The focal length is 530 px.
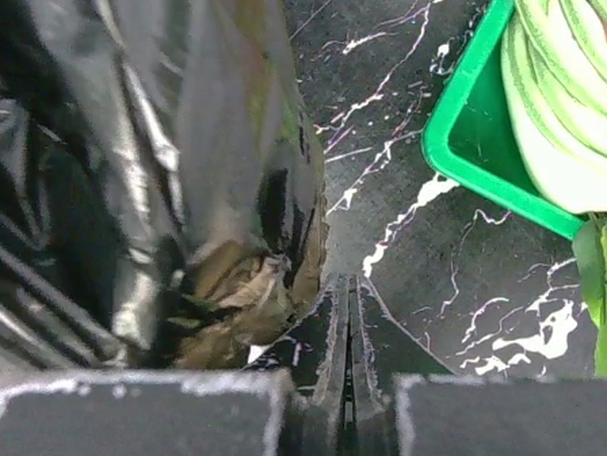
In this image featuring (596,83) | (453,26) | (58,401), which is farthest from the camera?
(453,26)

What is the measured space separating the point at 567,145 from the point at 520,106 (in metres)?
0.036

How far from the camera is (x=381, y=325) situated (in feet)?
0.342

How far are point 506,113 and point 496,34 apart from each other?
0.071m

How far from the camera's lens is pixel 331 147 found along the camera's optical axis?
32.5 centimetres

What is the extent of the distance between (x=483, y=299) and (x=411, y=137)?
0.114 m

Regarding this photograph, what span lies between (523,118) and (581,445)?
263 mm

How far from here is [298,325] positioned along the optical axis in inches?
4.17

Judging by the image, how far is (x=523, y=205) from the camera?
0.262 metres

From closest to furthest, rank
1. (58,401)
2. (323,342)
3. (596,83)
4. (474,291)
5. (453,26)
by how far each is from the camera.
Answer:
(58,401)
(323,342)
(596,83)
(453,26)
(474,291)

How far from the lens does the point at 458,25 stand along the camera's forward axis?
1.018 feet

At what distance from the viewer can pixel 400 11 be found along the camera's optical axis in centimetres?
31.1

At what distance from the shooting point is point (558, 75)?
230 millimetres

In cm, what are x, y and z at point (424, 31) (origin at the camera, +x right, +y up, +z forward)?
(7.3, 11.8, 31.2)

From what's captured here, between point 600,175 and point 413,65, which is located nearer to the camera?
point 600,175

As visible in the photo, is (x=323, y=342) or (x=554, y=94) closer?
(x=323, y=342)

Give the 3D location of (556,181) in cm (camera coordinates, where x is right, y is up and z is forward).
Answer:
(12.8, 2.4, 25.8)

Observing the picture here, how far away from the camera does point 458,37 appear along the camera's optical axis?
0.311 metres

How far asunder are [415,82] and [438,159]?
7.7cm

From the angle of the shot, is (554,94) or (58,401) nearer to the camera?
(58,401)

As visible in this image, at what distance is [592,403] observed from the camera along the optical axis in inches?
1.26

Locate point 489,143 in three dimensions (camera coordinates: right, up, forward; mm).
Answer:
(114, 52, 316)
